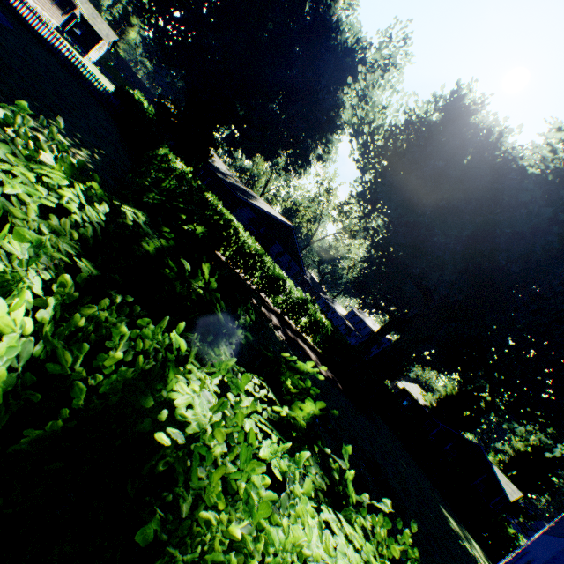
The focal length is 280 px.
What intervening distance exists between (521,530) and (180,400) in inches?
4554

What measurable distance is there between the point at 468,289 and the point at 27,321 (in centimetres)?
1979

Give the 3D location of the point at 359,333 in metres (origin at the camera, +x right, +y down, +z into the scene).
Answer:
(18.69, 12.35, 67.56)

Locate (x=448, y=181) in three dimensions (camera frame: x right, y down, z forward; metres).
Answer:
(9.55, -5.75, 16.22)

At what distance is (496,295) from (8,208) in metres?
18.7

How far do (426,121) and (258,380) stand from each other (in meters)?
20.3

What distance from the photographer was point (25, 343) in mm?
826

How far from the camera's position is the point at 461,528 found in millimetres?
18547

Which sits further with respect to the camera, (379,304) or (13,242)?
(379,304)

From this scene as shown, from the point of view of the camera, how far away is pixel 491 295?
17016mm

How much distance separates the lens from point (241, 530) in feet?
3.06

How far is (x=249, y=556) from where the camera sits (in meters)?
0.91

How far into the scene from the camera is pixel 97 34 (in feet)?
145

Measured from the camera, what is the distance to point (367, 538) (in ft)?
21.5

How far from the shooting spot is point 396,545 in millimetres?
1508

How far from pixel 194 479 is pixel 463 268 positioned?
1922 cm

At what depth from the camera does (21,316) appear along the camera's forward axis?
81 cm

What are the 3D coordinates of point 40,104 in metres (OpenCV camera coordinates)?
(-8.44, -6.20, 9.84)

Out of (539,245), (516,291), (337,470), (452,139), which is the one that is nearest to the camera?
(337,470)

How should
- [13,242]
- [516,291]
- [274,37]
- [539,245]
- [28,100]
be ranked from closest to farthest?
[13,242]
[28,100]
[539,245]
[516,291]
[274,37]

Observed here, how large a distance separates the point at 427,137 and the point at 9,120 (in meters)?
21.3

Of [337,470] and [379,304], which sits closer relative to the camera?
[337,470]

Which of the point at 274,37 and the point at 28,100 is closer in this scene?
the point at 28,100
